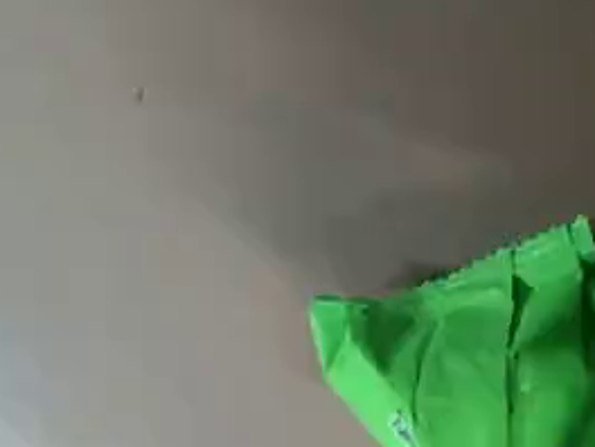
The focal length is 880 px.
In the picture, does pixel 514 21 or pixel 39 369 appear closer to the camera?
pixel 514 21

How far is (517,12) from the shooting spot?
181mm

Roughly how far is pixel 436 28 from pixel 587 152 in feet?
0.140

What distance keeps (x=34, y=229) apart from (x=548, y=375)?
0.135m

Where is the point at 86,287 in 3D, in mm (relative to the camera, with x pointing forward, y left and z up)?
(222, 49, -15)

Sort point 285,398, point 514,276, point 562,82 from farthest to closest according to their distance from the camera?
point 285,398, point 562,82, point 514,276

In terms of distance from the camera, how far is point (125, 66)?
21.8 cm

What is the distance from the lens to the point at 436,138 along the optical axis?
18.7cm

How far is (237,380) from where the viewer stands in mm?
205

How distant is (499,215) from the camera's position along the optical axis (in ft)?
0.596

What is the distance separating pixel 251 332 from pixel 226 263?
0.056 ft

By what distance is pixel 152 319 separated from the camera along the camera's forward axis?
0.215 meters

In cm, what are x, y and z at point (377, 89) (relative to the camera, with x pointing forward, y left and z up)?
(19.3, -1.8, 3.0)

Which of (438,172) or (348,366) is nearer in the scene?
(348,366)

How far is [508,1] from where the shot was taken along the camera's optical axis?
7.15 inches

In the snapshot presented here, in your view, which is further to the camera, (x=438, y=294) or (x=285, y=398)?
(x=285, y=398)

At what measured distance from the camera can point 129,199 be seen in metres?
0.217

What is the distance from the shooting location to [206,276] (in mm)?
209

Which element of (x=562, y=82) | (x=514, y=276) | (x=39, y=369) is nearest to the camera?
(x=514, y=276)

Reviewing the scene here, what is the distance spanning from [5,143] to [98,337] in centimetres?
5.4

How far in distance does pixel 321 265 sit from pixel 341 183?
0.019 metres

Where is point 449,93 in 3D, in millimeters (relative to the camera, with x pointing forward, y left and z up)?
(186, -33, 28)
